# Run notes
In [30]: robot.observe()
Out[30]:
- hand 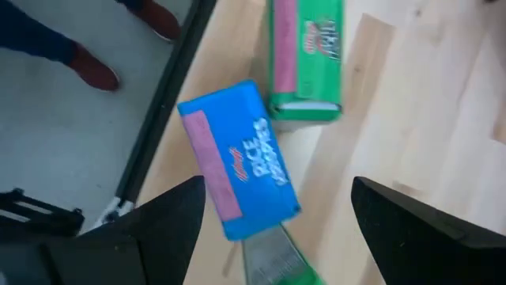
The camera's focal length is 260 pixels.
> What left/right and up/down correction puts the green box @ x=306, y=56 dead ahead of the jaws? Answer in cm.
1.4 to the right / 5.2 up
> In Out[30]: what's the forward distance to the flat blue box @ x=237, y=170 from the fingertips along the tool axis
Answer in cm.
1.6
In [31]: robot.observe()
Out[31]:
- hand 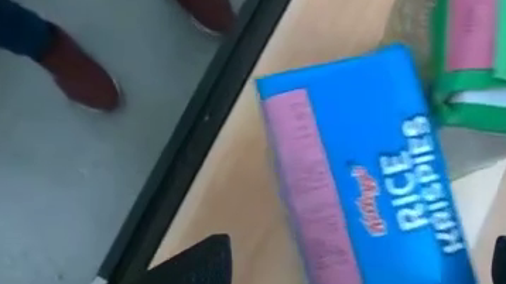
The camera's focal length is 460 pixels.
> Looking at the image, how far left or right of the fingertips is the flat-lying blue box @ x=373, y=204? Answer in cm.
0.2 to the right
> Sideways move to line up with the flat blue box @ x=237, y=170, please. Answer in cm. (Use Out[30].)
1.9 to the left
